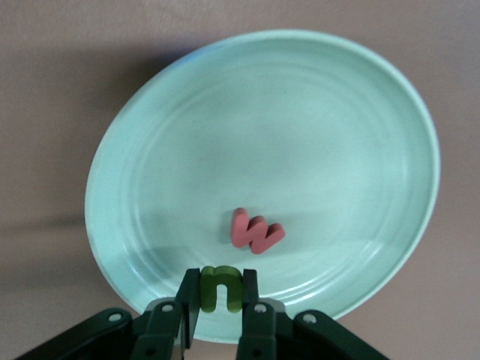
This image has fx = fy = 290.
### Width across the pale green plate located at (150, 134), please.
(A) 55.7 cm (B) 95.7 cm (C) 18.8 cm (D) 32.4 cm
(C) 18.8 cm

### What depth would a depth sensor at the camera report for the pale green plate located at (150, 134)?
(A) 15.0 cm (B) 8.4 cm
(A) 15.0 cm

